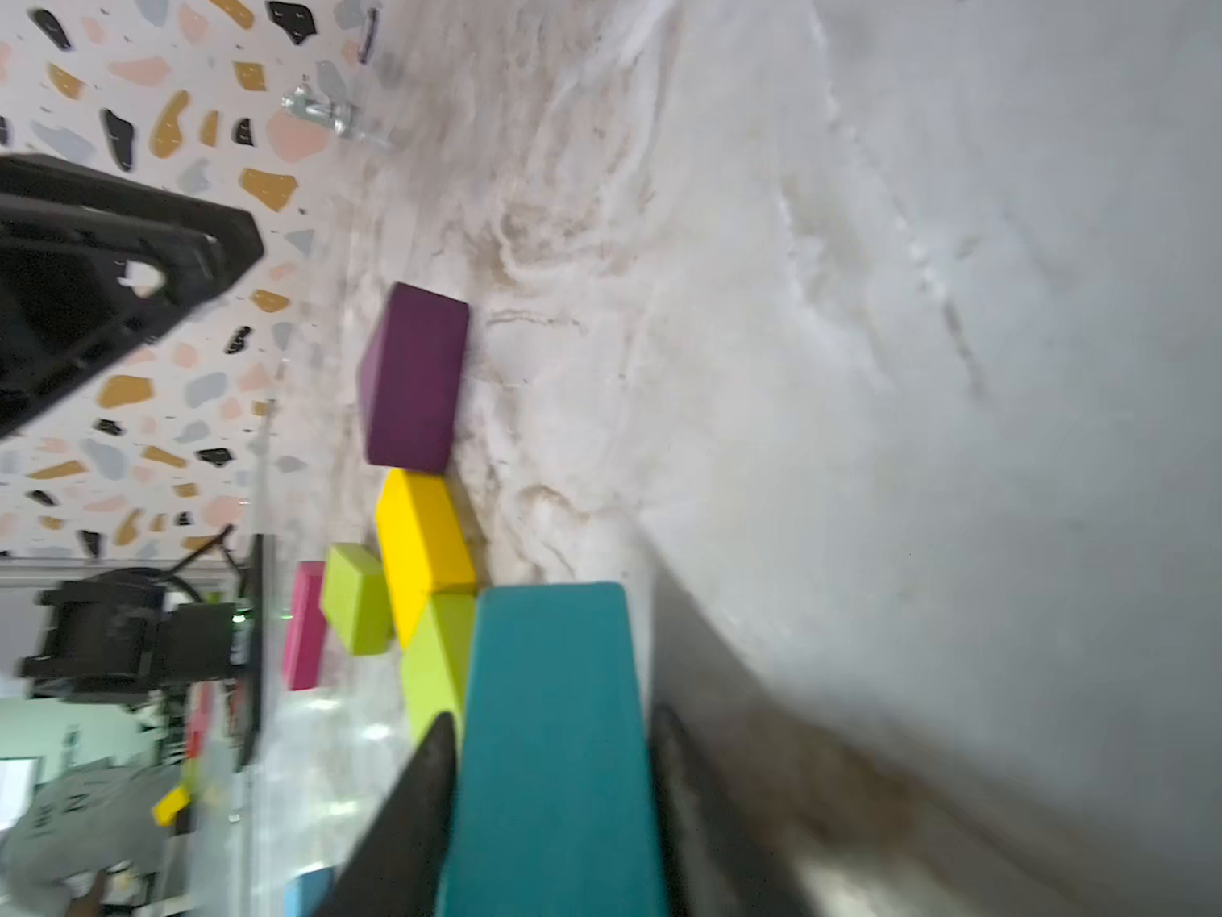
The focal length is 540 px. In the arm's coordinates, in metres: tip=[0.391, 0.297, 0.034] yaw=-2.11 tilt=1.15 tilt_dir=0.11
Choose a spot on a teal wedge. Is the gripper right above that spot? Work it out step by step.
Teal wedge: at (552, 644)
Where the gripper would land: (559, 739)
Offset right in the picture ≈ 0.005 m
Offset up in the picture ≈ 0.015 m
Picture right, in the arm's axes = (cos(yaw), sin(yaw)) = (cos(-2.11), sin(-2.11)) = (-0.513, -0.858)
Picture up, in the arm's axes = (-sin(yaw), cos(yaw)) = (0.858, -0.513)
Move = offset right × picture right + offset up × picture up = 0.005 × (-0.513, -0.858) + 0.015 × (0.858, -0.513) = (0.010, -0.012) m
New position = tip + move = (0.391, 0.297) + (0.010, -0.012) = (0.401, 0.285) m
Distance to move = √(0.010² + (-0.012)²) = 0.016 m
Lined up (within 0.02 m)? 0.016 < 0.02, so yes
